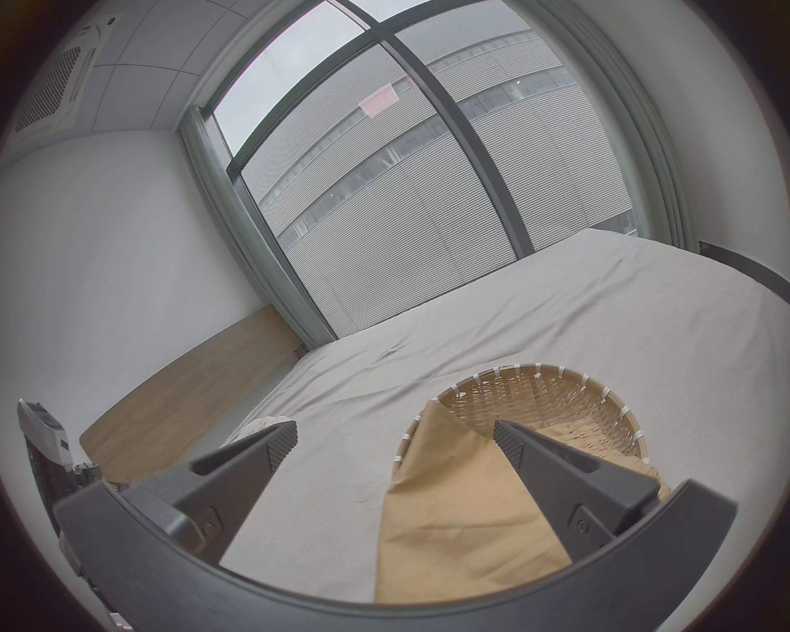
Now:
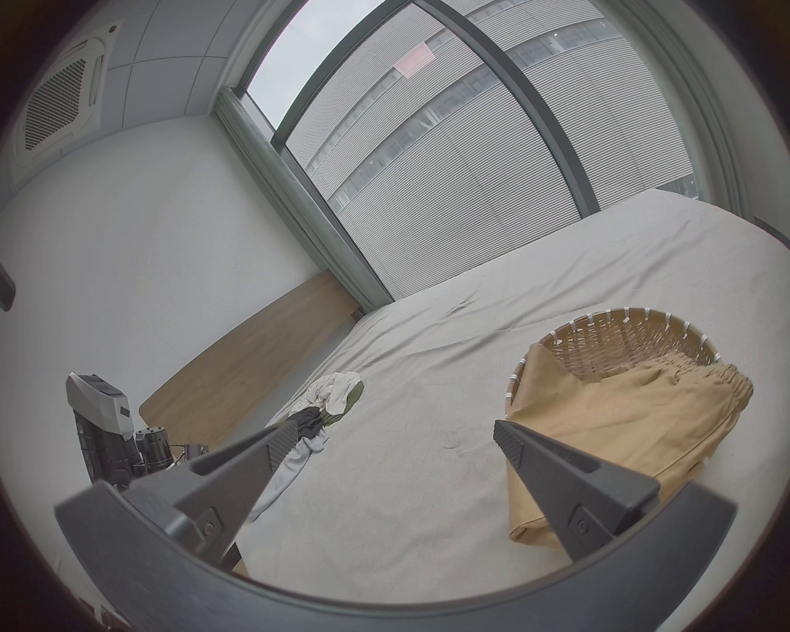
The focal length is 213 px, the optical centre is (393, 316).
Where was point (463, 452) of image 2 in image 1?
[371, 507]
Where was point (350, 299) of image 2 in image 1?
[292, 336]
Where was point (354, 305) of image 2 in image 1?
[296, 342]
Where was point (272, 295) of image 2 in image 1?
[212, 329]
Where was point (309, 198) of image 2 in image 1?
[257, 231]
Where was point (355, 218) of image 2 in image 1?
[300, 255]
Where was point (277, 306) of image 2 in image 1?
[216, 341]
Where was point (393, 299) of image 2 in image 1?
[336, 337]
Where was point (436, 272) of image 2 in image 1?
[378, 312]
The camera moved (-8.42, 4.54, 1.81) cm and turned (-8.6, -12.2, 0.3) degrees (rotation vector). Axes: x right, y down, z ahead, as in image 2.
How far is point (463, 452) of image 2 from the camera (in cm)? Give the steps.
In image 1: (371, 507)
Lens distortion: too large to triangulate
Depth by eye ≈ 29.8 cm
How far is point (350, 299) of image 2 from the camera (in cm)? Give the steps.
In image 1: (292, 336)
Lens distortion: small
Without the rotation = (292, 336) rotated by (8.6, 12.2, -0.3) degrees = (343, 304)
Shift in x = 343 - 350 = -7 px, too small to triangulate
Depth by eye ≈ 162.1 cm
